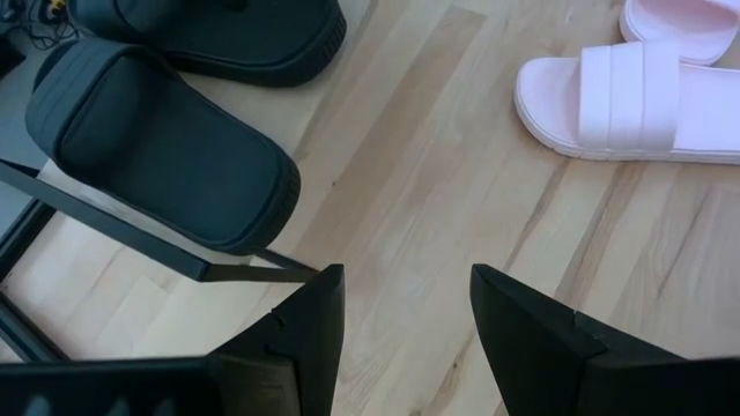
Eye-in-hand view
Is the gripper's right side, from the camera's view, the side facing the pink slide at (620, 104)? Yes
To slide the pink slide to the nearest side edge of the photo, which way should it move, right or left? Right
